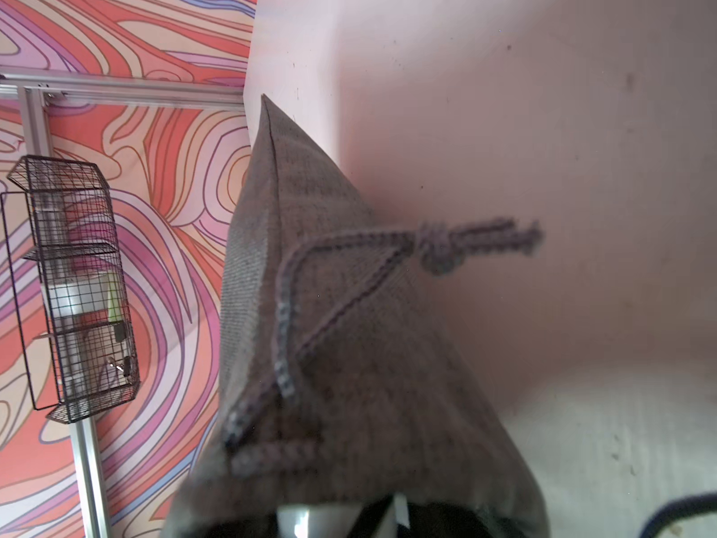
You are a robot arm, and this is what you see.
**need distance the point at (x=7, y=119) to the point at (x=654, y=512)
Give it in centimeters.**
91.9 cm

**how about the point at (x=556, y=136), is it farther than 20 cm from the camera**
No

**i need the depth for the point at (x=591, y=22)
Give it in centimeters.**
9.6 cm

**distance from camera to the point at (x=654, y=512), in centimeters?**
10.4 cm

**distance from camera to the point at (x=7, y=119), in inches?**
20.6 in

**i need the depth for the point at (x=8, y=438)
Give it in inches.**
19.3 in

